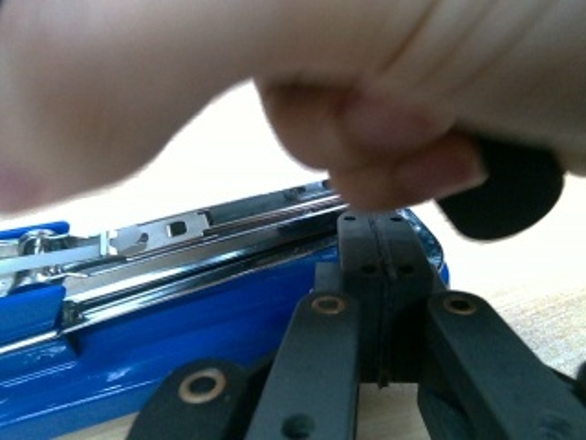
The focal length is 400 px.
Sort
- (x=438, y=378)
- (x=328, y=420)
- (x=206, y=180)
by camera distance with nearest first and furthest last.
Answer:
(x=328, y=420) → (x=438, y=378) → (x=206, y=180)

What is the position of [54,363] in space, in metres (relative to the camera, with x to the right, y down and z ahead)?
(-0.053, 0.032, 0.094)

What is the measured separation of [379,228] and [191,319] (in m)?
0.056

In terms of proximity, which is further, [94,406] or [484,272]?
[484,272]

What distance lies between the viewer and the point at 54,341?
0.092 meters

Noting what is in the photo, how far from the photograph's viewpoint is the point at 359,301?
3.37 inches

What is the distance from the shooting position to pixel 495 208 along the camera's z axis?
6.3 cm

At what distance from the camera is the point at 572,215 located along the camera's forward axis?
162 mm

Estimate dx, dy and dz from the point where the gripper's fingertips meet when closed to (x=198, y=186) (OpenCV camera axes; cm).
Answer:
(-6.0, -2.2, 6.5)

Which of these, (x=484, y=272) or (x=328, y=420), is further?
(x=484, y=272)

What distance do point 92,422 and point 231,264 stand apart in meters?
0.048

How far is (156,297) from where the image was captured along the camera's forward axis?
0.330ft

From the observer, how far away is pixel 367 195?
2.47 inches

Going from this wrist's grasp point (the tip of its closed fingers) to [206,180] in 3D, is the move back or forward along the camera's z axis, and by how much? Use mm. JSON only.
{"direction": "forward", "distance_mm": 68}

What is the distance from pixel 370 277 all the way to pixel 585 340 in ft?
0.256

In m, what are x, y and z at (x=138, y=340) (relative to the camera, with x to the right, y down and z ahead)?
(-0.037, 0.029, 0.099)

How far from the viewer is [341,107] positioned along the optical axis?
0.176 ft

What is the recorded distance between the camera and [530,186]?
0.194 ft

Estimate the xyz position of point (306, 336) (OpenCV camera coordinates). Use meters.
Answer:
(0.003, 0.022, 0.076)

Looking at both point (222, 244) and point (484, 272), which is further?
point (484, 272)

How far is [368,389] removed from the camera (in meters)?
0.104

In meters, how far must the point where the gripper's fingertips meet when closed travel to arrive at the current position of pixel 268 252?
0.026

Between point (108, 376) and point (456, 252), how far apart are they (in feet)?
0.387

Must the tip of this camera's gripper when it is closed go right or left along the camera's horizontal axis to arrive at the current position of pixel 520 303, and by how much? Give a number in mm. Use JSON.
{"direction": "right", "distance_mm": 56}

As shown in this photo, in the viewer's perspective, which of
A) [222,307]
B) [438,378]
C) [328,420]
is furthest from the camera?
[222,307]

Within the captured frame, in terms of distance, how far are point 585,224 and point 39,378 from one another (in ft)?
0.634
